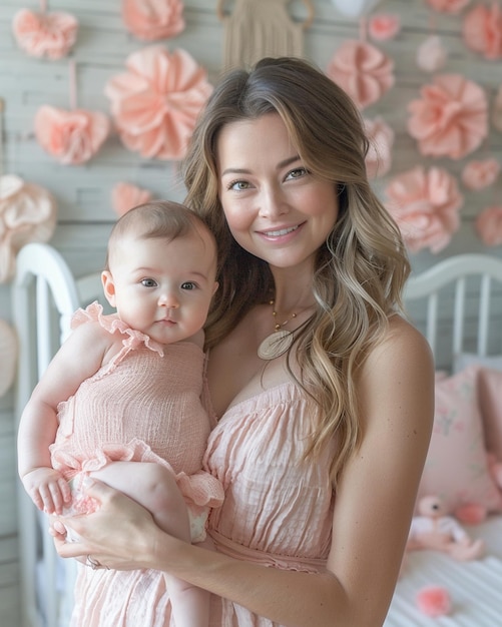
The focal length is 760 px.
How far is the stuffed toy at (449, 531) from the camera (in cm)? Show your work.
Edge pixels: (406, 544), (484, 544)
Real span ~ 22.0 cm
Span in pixels = 484 - 406 = 78 px
Depth = focal length * real span / span in pixels = 760 * 22.0 / 78 = 214.4 cm
